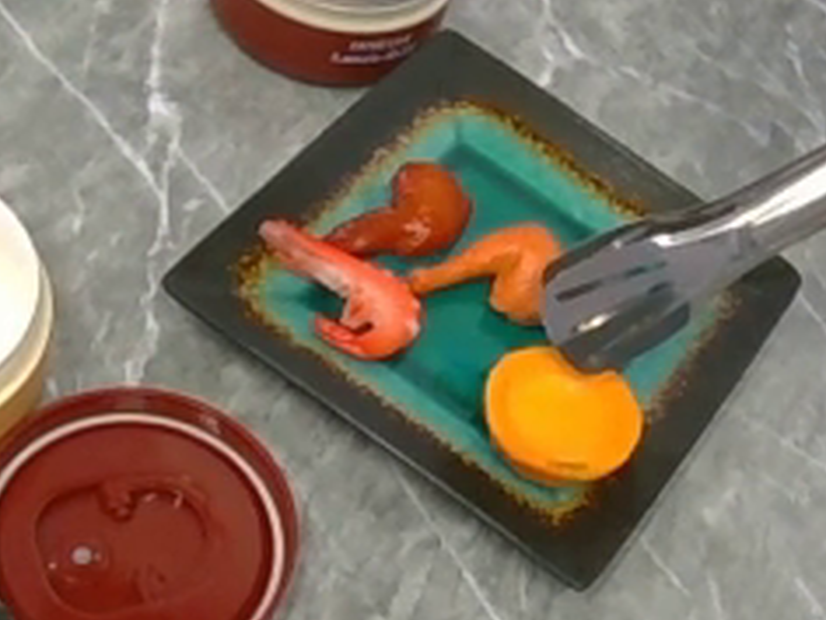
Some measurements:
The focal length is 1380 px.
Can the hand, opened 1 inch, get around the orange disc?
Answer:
no
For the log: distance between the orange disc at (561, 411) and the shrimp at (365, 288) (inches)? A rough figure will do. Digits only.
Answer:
4
